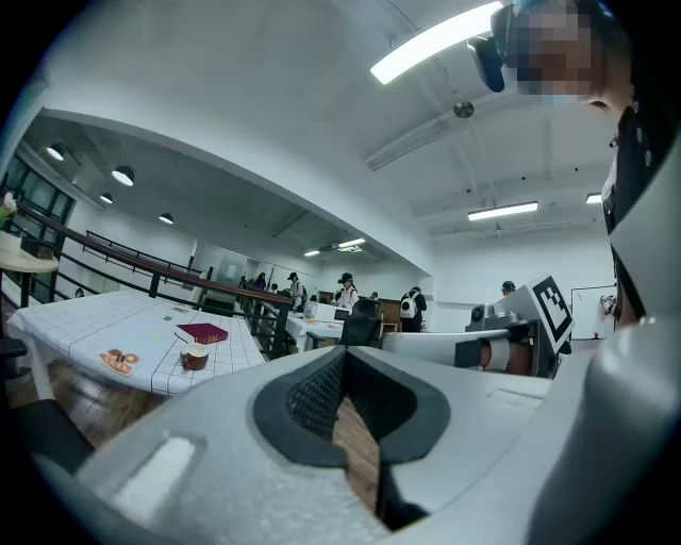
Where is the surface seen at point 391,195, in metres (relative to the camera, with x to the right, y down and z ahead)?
(0.937, -1.439, 2.869)

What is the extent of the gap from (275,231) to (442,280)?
18.111ft

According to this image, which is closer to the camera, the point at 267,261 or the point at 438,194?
the point at 438,194

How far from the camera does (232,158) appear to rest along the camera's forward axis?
1234 mm

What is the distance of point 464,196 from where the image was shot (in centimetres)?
259.2

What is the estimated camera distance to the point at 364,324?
53.18 inches

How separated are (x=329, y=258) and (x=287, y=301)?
16.935 ft

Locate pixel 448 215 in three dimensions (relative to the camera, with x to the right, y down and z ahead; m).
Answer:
(2.386, -1.226, 3.142)

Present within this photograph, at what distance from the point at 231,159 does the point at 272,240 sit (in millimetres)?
4689

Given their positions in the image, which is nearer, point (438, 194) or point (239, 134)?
point (239, 134)

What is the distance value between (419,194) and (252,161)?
300.8 centimetres

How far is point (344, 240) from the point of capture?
563.2 centimetres

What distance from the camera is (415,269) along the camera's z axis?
3621 millimetres

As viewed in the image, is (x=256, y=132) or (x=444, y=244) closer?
(x=256, y=132)

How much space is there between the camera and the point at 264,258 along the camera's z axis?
18.118 feet

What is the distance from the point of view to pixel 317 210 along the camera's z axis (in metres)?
1.937

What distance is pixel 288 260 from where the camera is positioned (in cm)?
592.2

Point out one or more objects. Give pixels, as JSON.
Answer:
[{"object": "cup", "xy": [194, 358]}]
